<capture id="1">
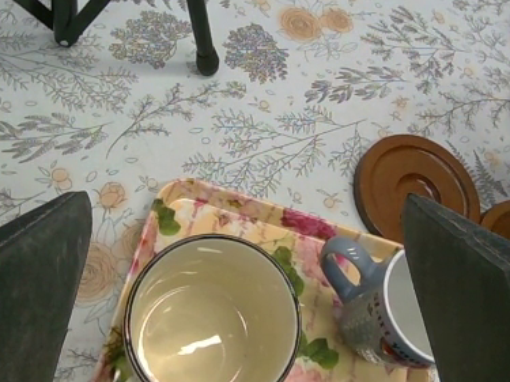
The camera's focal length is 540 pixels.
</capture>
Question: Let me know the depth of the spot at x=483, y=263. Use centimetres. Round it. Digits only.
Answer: 10

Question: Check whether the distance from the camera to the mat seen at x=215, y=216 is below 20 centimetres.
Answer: No

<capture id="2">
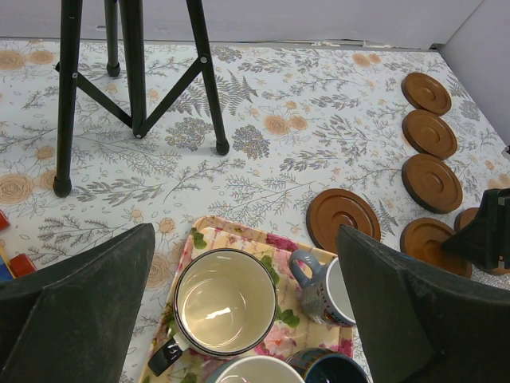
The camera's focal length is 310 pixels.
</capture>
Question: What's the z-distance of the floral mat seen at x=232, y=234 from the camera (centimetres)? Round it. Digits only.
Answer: 39

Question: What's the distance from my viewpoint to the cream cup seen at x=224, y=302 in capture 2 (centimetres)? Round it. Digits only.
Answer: 34

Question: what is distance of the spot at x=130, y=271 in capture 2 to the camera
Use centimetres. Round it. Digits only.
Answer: 12

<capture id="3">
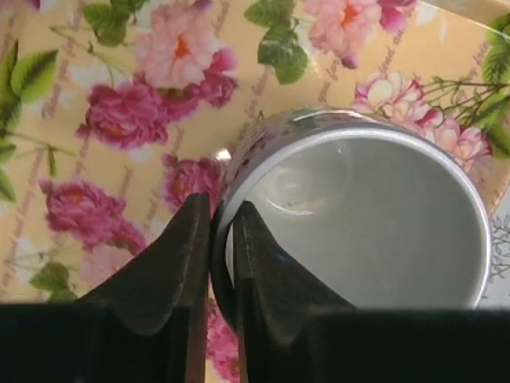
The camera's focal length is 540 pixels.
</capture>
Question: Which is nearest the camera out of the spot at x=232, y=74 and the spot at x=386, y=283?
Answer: spot at x=386, y=283

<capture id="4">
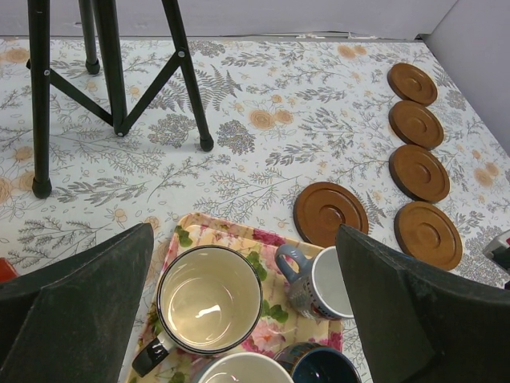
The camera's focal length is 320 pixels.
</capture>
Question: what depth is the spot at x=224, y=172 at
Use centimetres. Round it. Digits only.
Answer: 43

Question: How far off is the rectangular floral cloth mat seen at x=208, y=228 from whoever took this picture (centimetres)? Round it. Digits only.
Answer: 38

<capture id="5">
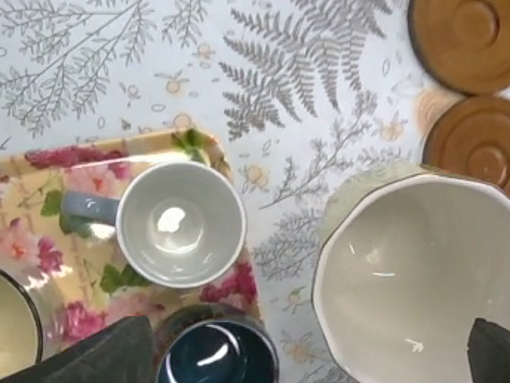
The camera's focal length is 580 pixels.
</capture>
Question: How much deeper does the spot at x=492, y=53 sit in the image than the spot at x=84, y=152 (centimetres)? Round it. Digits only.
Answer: 6

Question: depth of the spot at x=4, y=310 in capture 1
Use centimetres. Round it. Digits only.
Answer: 10

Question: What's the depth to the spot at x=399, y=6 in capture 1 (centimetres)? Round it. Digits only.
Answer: 53

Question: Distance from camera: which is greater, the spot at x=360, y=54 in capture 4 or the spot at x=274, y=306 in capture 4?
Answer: spot at x=360, y=54 in capture 4

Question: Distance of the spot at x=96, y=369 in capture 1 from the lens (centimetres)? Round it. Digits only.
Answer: 33

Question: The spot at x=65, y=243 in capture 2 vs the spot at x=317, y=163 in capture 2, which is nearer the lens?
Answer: spot at x=65, y=243 in capture 2

